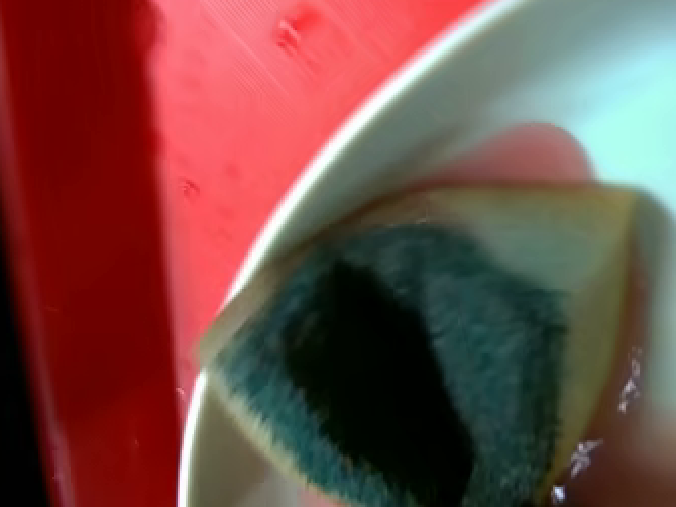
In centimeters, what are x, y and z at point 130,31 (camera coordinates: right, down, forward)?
(-2.8, -3.0, 9.6)

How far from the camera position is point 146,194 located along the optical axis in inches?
4.05

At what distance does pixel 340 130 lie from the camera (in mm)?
90

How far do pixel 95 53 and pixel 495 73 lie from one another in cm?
5.7

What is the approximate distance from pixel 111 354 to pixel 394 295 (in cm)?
5.5

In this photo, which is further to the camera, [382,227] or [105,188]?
[105,188]

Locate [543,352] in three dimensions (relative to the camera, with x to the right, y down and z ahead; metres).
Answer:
(0.025, 0.012, 0.078)

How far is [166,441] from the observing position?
0.386ft

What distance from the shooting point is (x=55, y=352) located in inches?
4.62

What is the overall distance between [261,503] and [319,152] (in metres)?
0.06

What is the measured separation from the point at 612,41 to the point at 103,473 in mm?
107

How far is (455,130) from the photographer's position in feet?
0.26

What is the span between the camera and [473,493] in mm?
78

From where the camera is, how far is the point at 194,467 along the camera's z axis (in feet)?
0.33

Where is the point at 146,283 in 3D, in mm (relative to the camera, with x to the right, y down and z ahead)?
(-29, 5, 108)

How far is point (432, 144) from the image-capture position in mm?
81

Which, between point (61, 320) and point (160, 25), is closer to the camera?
point (160, 25)

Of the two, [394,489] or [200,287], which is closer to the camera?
[394,489]

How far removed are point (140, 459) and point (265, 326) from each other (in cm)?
4.8

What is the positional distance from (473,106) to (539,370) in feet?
0.11

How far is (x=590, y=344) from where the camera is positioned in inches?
3.13
